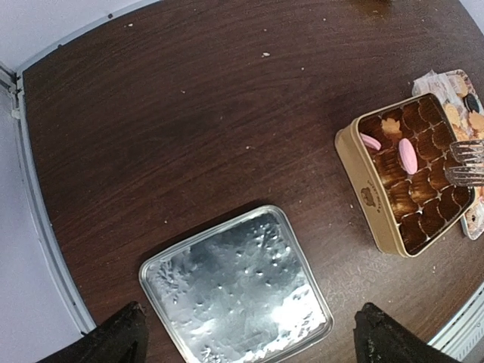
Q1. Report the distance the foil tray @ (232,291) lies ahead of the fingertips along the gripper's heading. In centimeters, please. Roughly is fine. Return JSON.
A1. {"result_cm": 14}

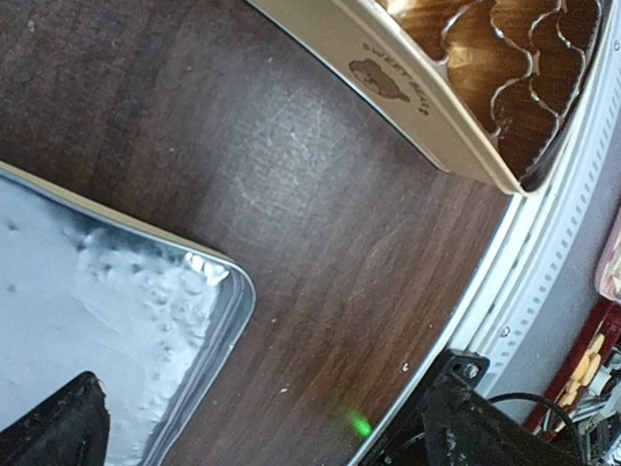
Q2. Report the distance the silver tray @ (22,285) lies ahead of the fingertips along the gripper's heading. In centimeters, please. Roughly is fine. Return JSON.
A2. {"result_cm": 5}

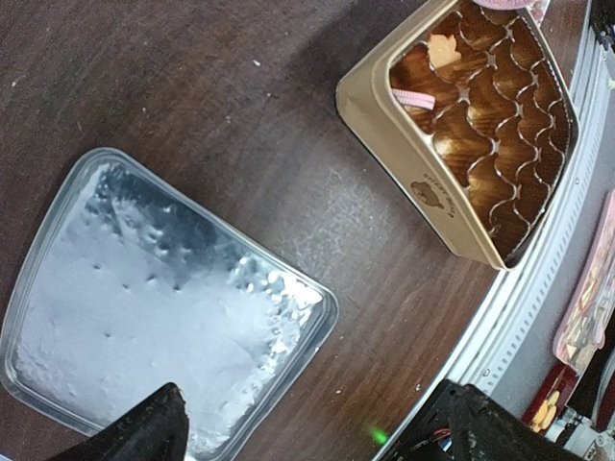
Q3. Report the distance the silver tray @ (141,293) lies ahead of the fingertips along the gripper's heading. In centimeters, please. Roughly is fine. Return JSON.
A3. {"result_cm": 8}

